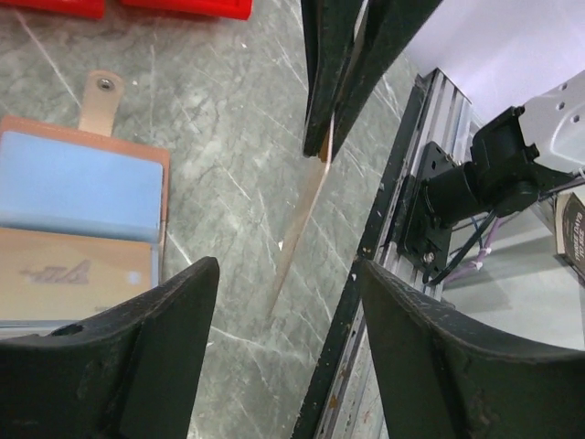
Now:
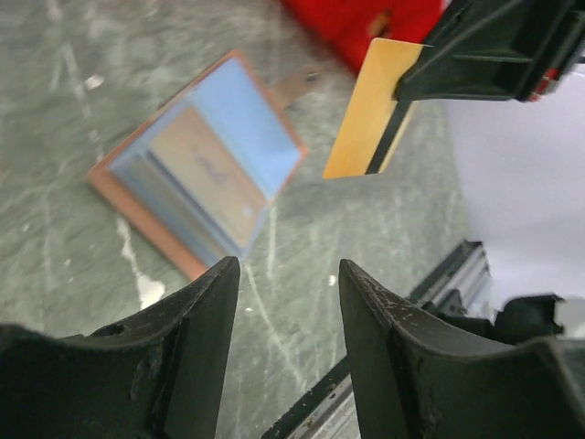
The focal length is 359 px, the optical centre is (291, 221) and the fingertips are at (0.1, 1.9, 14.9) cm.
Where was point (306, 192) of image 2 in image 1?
[198, 189]
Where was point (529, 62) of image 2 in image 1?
out of view
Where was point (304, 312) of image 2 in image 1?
[272, 299]
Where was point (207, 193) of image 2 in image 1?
[72, 301]
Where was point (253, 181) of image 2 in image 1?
[124, 238]
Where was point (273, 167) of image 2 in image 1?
[143, 201]
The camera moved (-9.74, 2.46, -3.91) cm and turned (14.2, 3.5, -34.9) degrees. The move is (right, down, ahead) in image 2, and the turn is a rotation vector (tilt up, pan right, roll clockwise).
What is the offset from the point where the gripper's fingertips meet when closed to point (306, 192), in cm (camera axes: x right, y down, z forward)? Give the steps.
Match in image 1: (198, 189)
Lens distortion: small
Without the rotation = (198, 189) rotated by (-14.2, -3.5, 34.9) degrees = (186, 219)
Parallax in x = 186 - 306 = -120 px
Pixels from centre = 186 - 291 = -105 px
Depth = (focal length · move right - pixels from centre · move ahead) / parallax = (359 · (-9.74) - (-105) · (-3.91)) / (-120) = (-3496.66 - 410.55) / (-120) = -3907.21 / (-120) = 32.6 cm
Right of the camera = (x - centre x) · depth / focal length = (306 - 291) · 32.6 / 359 = 1.4 cm
Down from the camera = (y - centre y) · depth / focal length = (192 - 221) · 32.6 / 359 = -2.6 cm
Offset = (right, down, depth) - fingertips = (1.4, -2.6, 32.6) - (0.1, 1.9, 14.9) = (1.3, -4.5, 17.7) cm
Is that point where the fingertips would close? no
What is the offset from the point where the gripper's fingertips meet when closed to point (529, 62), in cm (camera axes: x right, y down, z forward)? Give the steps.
Match in image 1: out of view, so can't triangulate
Depth ≈ 20.2 cm
Right of the camera ≈ 13.6 cm
Down from the camera ≈ -9.1 cm
Offset = (right, down, depth) - fingertips = (13.6, -9.1, 20.2) - (0.1, 1.9, 14.9) = (13.5, -11.0, 5.3) cm
Is that point where the fingertips would close? no
